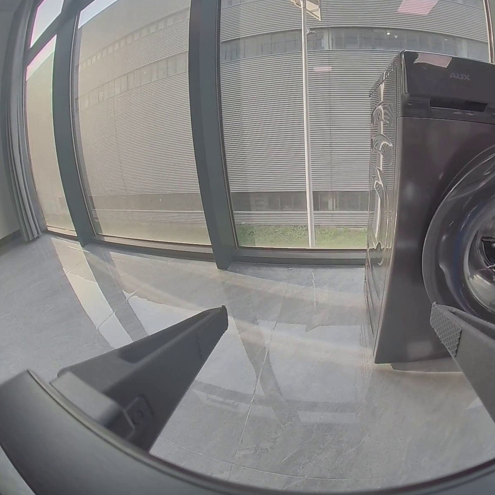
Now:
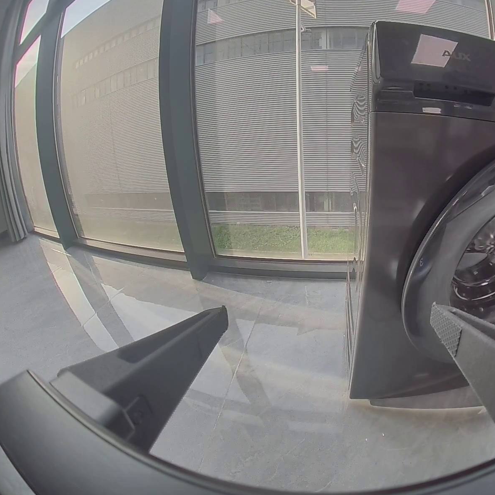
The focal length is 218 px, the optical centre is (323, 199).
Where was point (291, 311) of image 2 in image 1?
[314, 293]
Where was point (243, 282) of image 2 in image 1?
[266, 270]
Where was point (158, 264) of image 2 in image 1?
[181, 257]
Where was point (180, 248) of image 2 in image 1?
[205, 241]
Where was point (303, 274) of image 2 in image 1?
[322, 261]
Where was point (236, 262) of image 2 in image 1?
[259, 252]
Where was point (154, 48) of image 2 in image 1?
[179, 53]
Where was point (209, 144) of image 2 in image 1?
[235, 143]
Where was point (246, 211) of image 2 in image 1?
[269, 204]
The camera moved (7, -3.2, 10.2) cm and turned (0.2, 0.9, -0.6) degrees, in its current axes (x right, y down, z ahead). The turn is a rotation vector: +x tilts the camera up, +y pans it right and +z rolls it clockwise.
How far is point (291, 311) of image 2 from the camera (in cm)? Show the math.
Same point in image 1: (314, 293)
Lens distortion: too large to triangulate
Depth ≈ 82.1 cm
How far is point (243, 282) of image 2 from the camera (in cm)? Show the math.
Same point in image 1: (266, 270)
Lens distortion: too large to triangulate
Depth ≈ 98.1 cm
